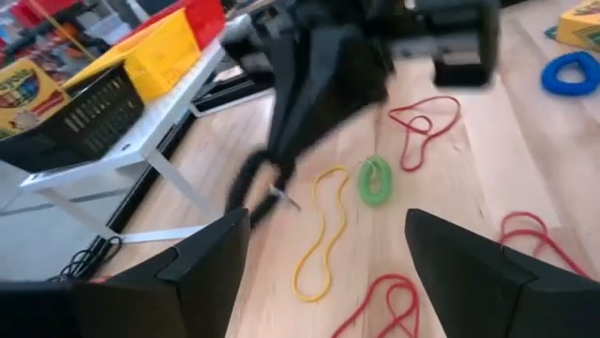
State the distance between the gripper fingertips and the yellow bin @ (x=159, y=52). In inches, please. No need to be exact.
around 13 inches

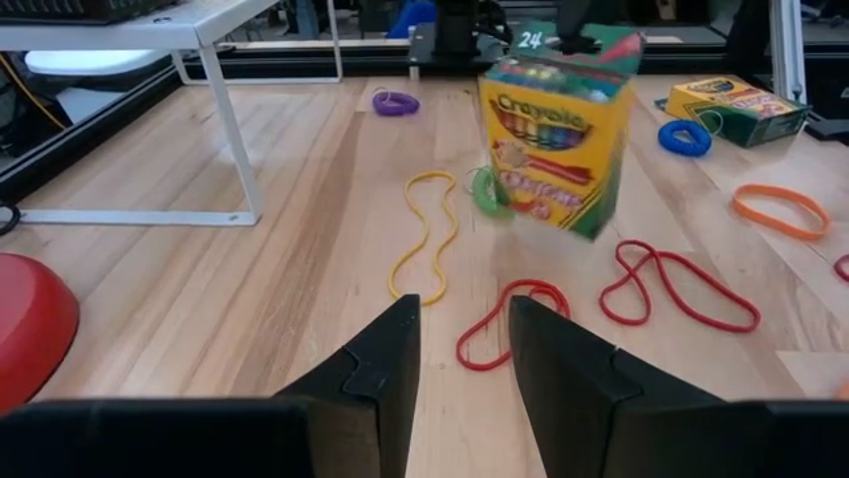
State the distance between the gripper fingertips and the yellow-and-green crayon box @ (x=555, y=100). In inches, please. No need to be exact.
around 6 inches

